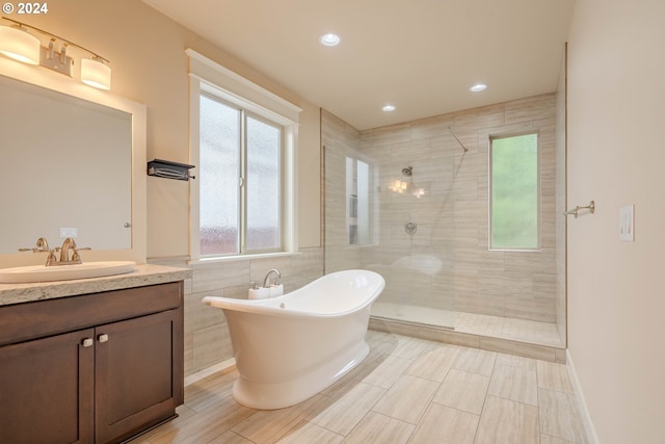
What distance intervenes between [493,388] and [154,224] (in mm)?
2778

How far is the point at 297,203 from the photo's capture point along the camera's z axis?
11.3 ft

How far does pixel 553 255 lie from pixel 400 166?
2.02 m

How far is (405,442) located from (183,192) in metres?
2.24

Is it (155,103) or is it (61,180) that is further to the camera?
(155,103)

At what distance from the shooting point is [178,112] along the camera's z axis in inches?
90.6

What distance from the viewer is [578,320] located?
206 centimetres

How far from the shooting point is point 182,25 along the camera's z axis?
2.29 metres

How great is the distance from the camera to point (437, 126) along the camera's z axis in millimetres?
4102

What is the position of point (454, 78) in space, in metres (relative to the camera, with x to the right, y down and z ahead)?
(1.25, -1.47, 3.07)

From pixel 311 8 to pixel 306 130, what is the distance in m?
1.56

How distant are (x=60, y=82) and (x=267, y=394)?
2274mm

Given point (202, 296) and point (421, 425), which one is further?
point (202, 296)

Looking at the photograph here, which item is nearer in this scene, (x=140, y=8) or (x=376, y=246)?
(x=140, y=8)

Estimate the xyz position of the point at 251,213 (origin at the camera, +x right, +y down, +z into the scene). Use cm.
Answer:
(-83, -9, 308)

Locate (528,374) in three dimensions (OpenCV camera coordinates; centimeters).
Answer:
(161, 126, 246)

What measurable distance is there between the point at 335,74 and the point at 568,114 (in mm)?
2067

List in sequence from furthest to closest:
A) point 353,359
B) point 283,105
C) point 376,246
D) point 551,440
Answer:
point 376,246, point 283,105, point 353,359, point 551,440

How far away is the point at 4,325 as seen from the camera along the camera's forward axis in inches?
45.6

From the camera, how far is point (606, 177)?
4.55 ft

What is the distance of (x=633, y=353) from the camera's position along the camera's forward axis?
3.39ft

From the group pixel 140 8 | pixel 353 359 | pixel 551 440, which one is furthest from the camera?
pixel 353 359

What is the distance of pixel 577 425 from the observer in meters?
1.80
